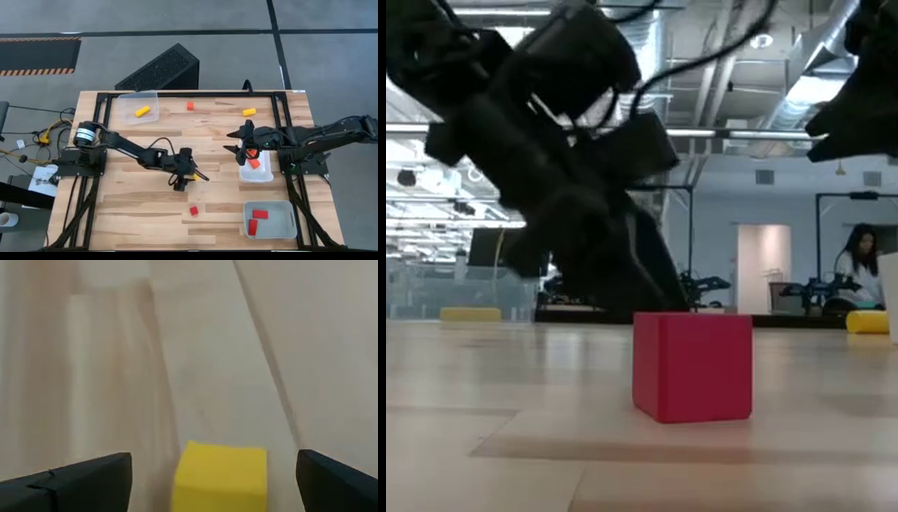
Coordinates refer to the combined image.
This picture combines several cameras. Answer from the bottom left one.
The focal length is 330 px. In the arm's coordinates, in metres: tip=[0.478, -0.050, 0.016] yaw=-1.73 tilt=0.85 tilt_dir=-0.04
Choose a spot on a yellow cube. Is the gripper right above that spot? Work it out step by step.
Yellow cube: at (220, 500)
Going straight down, the gripper lands at: (214, 467)
Error right in the picture ≈ 0.002 m
Error up in the picture ≈ -0.011 m
Picture right, in the arm's axes = (cos(yaw), sin(yaw)) = (cos(-1.73), sin(-1.73)) = (-0.159, -0.987)
Picture up, in the arm's axes = (-sin(yaw), cos(yaw)) = (0.987, -0.159)
Move = error right × picture right + error up × picture up = 0.002 × (-0.159, -0.987) + (-0.011) × (0.987, -0.159) = (-0.011, 0.000) m
Goal = tip + move = (0.478, -0.050) + (-0.011, 0.000) = (0.467, -0.050) m
Distance to move = √((-0.011)² + 0.000²) = 0.011 m
Lined up (within 0.02 m)? 0.011 < 0.02, so yes
